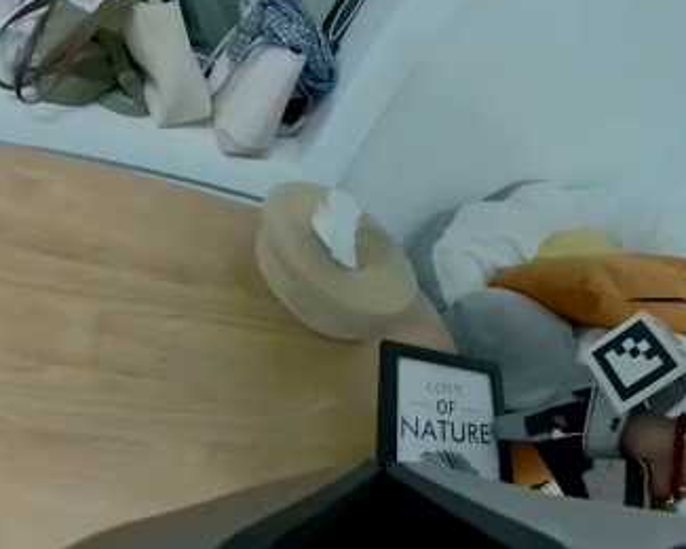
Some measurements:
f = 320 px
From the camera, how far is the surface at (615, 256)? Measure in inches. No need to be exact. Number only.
18

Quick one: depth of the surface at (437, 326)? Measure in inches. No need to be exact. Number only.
20

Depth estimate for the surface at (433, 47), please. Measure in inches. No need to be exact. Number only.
21

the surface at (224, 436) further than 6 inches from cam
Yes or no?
yes

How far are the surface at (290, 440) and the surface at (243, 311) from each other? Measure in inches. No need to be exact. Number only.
6

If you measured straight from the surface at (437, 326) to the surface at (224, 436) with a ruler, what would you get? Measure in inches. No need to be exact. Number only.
15

